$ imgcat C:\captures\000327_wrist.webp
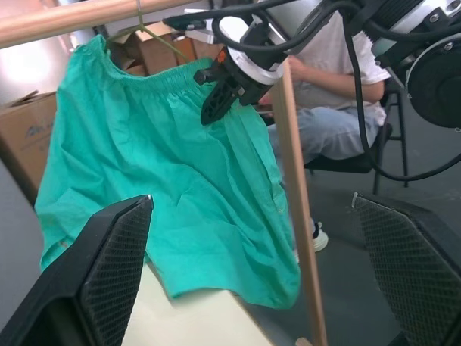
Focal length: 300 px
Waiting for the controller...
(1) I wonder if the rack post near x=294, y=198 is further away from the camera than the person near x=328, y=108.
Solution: no
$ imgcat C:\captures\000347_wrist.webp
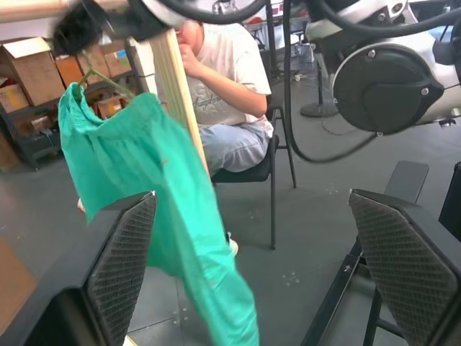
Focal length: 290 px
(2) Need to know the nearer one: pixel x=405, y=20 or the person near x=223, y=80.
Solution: pixel x=405, y=20
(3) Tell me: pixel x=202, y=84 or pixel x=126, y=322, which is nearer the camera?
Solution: pixel x=126, y=322
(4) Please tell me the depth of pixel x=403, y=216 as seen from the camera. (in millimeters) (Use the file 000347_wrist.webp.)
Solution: 78 mm
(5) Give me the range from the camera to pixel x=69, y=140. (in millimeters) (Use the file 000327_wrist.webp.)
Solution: 367 mm
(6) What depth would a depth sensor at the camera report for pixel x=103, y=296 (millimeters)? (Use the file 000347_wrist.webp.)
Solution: 64 mm
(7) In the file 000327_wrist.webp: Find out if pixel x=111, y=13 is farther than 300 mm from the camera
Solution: yes
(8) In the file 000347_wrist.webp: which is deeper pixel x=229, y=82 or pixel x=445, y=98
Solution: pixel x=229, y=82
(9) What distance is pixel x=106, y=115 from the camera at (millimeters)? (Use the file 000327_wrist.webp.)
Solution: 373 mm
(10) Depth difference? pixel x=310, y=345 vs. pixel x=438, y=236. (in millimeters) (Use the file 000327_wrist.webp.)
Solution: 862 mm
